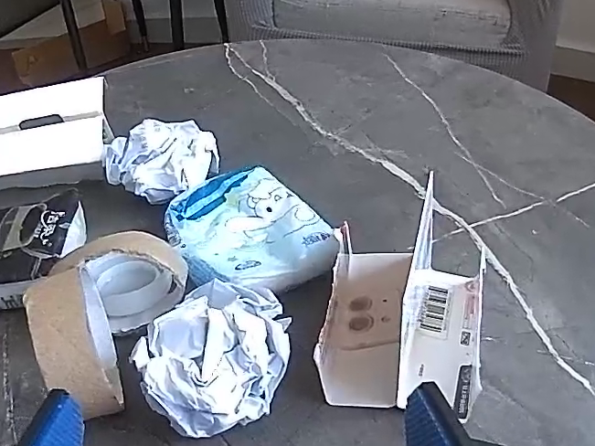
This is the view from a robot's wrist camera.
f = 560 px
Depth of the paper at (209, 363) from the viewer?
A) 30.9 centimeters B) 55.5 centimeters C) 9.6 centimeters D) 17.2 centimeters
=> D) 17.2 centimeters
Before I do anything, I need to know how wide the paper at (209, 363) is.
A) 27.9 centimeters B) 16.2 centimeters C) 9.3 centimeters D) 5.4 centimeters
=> D) 5.4 centimeters
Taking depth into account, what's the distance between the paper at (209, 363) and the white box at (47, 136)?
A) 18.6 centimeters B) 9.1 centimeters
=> A) 18.6 centimeters
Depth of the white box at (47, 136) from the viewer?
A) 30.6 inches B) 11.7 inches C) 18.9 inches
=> B) 11.7 inches
